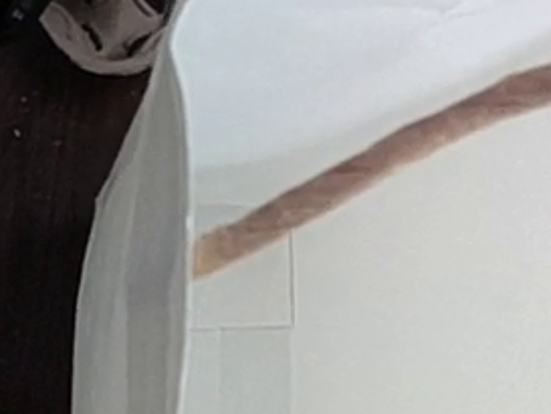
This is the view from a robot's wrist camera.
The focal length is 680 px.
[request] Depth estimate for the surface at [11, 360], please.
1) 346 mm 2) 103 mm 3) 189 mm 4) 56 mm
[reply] 1) 346 mm
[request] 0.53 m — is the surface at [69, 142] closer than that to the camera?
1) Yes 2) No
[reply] 1) Yes
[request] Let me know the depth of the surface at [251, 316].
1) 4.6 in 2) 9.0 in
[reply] 2) 9.0 in
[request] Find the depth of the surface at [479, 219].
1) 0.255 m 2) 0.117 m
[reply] 1) 0.255 m
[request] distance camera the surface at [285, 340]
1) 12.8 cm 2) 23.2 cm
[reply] 2) 23.2 cm
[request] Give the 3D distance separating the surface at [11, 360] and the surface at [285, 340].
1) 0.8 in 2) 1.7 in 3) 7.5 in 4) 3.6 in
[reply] 3) 7.5 in
